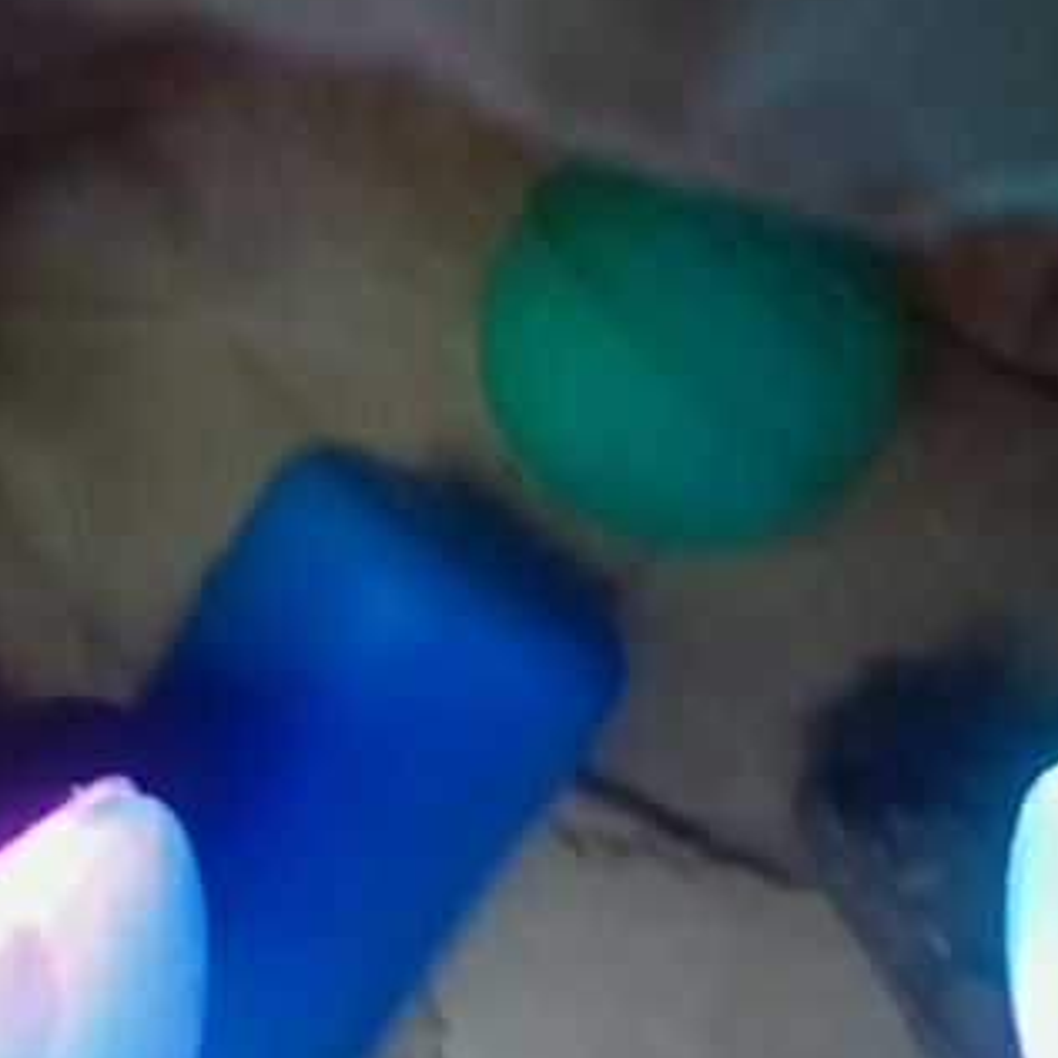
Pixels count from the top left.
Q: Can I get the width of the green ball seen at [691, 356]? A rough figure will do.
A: roughly 39 mm
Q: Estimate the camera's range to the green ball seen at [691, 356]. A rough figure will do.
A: roughly 98 mm
